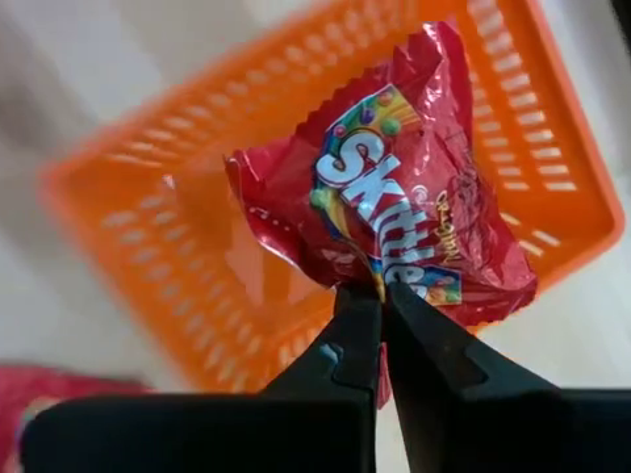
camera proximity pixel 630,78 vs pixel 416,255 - pixel 416,255
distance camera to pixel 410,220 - 10cm
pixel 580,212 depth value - 15cm
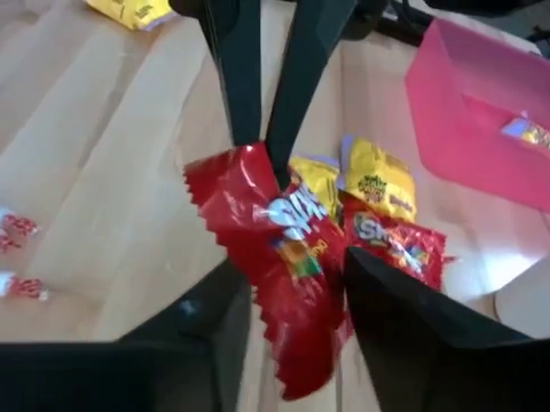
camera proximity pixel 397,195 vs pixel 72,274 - pixel 72,274
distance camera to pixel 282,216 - 9cm
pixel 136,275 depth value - 21cm
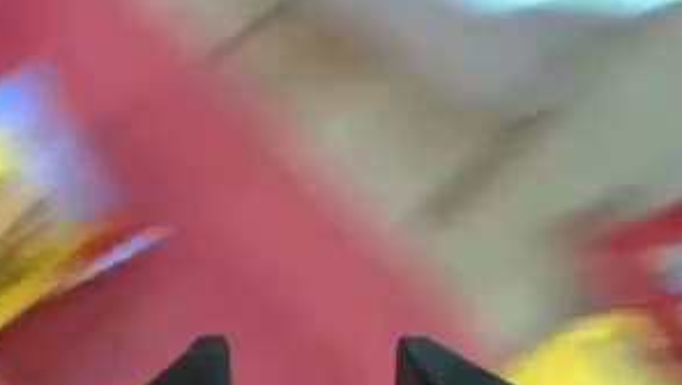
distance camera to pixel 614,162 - 30cm
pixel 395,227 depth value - 27cm
